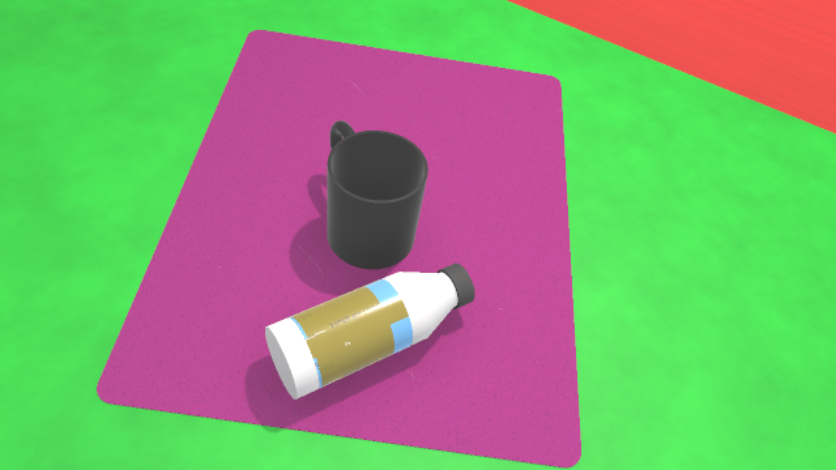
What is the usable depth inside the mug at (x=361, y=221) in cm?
7.5 cm.
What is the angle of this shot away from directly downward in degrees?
39 deg.
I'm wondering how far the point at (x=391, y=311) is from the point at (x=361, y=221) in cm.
7.1 cm.
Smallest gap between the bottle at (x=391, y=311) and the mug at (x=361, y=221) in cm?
2.7 cm.
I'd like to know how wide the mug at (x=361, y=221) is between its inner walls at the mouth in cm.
6.5 cm.
